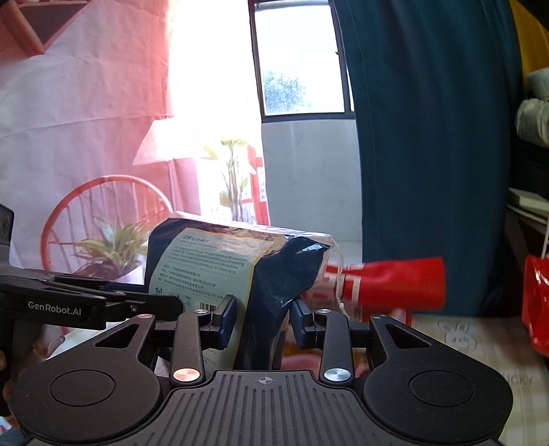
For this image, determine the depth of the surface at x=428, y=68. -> Approximately 26.9 centimetres.
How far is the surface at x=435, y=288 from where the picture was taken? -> 24.5 centimetres.
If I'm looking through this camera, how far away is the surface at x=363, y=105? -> Somewhere near 37.7 centimetres.
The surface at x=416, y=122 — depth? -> Looks like 32.5 centimetres.
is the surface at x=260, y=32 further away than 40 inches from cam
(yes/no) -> yes
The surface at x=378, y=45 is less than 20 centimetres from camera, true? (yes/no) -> no
